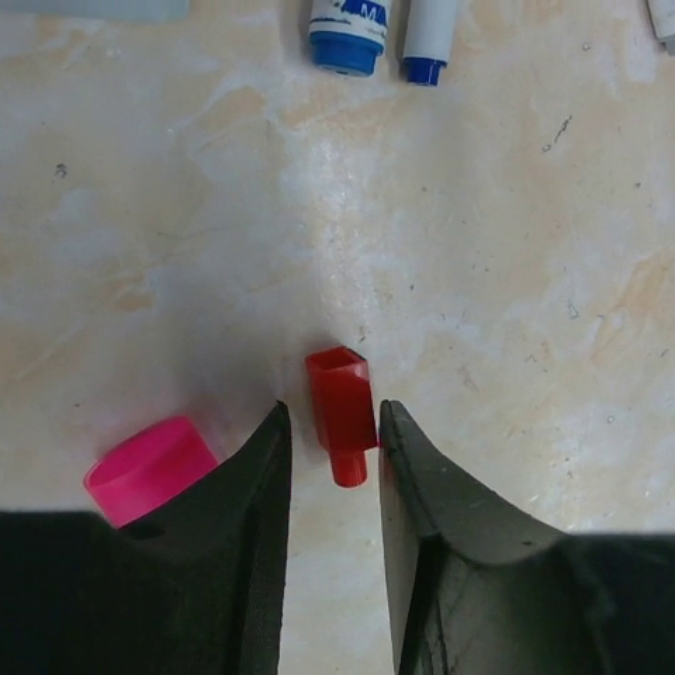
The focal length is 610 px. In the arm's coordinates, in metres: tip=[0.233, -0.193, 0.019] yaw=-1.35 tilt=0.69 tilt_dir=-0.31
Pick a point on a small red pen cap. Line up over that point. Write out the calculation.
Small red pen cap: at (341, 405)
Where the gripper would land: (339, 416)
Error right in the image ~ 0.000 m
Error up in the image ~ 0.003 m
Image right, in the arm's axes = (cos(yaw), sin(yaw)) = (cos(-1.35), sin(-1.35)) = (0.219, -0.976)
Image up, in the arm's axes = (-sin(yaw), cos(yaw)) = (0.976, 0.219)
Move = error right * image right + error up * image up = 0.000 * (0.219, -0.976) + 0.003 * (0.976, 0.219) = (0.003, 0.001) m
New position = tip + move = (0.233, -0.193) + (0.003, 0.001) = (0.236, -0.192) m
Length of the move = sqrt(0.003**2 + 0.001**2) = 0.003 m
Already lined up (within 0.02 m)? 0.003 < 0.02, so yes
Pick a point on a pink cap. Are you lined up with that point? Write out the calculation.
Pink cap: at (151, 468)
Where the gripper would land: (339, 416)
Error right in the image ~ -0.045 m
Error up in the image ~ -0.004 m
Image right, in the arm's axes = (cos(yaw), sin(yaw)) = (cos(-1.35), sin(-1.35)) = (0.219, -0.976)
Image up, in the arm's axes = (-sin(yaw), cos(yaw)) = (0.976, 0.219)
Move = error right * image right + error up * image up = -0.045 * (0.219, -0.976) + (-0.004) * (0.976, 0.219) = (-0.014, 0.043) m
New position = tip + move = (0.233, -0.193) + (-0.014, 0.043) = (0.219, -0.150) m
Length of the move = sqrt((-0.014)**2 + 0.043**2) = 0.045 m
Lined up (within 0.02 m)? 0.045 >= 0.02, so no
